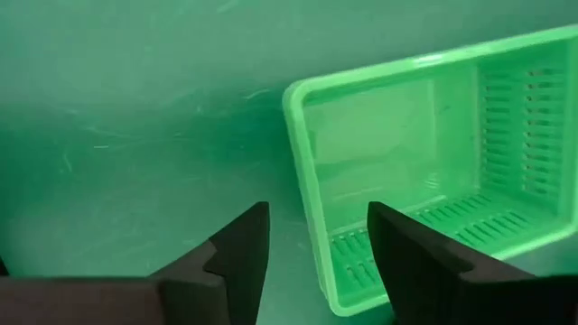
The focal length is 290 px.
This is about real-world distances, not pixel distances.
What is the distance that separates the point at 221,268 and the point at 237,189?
0.128m

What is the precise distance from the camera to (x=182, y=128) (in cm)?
17.0

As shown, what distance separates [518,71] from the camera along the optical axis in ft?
0.549

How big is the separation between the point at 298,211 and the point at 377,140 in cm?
7.1

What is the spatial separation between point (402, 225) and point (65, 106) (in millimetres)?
174

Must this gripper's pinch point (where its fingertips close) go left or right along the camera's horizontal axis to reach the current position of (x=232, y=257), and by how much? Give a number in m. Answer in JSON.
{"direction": "left", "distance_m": 0.023}

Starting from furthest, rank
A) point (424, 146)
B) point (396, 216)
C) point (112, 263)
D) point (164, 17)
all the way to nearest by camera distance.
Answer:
point (424, 146) → point (112, 263) → point (164, 17) → point (396, 216)

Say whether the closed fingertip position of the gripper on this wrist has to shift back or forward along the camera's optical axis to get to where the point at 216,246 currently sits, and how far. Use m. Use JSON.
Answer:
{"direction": "back", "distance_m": 0.039}

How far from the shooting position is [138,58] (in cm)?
15.6

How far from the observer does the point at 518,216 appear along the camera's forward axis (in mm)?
177

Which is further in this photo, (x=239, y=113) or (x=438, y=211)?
(x=438, y=211)

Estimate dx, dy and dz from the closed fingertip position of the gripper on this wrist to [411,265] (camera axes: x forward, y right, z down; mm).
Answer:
(-36, 20, 6)

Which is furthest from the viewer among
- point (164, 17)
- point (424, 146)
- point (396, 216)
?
point (424, 146)

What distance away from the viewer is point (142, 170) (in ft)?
0.560

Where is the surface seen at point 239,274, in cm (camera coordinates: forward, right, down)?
(6.8, -1.2, 2.6)

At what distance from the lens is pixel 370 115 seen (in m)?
0.187

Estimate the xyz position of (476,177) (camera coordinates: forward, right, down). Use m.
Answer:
(0.211, 0.134, 0.009)

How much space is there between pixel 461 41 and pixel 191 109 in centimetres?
18.3

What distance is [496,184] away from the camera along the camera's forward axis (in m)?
0.199

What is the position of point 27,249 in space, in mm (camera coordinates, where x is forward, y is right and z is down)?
(167, -152, 49)

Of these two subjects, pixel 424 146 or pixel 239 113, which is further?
pixel 424 146

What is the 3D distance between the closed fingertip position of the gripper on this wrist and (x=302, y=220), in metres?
0.095

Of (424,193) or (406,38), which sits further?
(424,193)

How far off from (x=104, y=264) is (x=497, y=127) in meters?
0.265

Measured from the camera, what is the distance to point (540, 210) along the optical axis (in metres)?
0.174

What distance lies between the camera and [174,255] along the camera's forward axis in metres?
0.188

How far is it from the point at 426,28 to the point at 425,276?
177 millimetres
